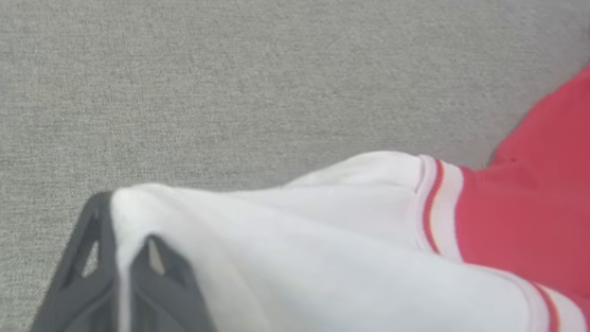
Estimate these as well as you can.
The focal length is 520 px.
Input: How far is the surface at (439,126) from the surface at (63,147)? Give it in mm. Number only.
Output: 179
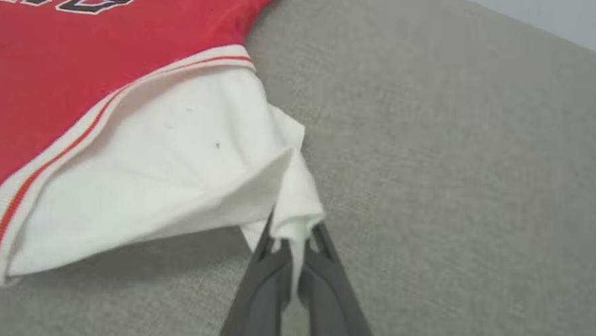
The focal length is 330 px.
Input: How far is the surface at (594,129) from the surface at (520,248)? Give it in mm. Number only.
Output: 157
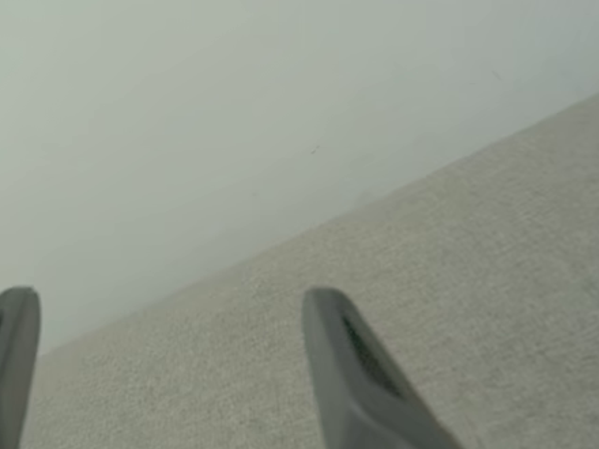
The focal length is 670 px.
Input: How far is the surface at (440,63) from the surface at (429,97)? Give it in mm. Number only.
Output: 30
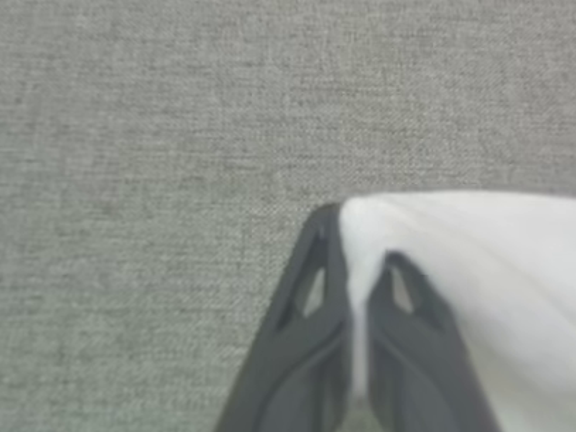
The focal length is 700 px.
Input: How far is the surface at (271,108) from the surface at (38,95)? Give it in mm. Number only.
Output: 55
